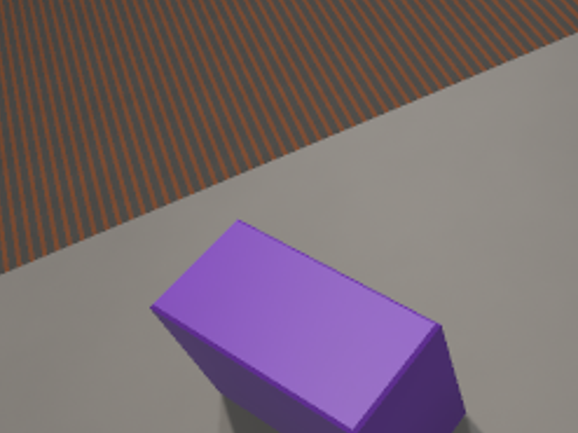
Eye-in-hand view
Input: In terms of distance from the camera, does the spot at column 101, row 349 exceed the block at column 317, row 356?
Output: Yes.
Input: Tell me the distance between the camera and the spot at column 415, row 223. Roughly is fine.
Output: It's roughly 320 mm from the lens.
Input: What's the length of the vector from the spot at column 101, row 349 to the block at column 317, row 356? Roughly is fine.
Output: About 133 mm apart.
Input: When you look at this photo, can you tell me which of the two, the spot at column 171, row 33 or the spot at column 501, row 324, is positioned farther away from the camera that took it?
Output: The spot at column 171, row 33 is more distant.
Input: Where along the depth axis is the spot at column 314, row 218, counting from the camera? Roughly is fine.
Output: Maybe 339 mm.
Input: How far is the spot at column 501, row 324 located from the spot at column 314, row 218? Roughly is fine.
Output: That's roughly 99 mm.
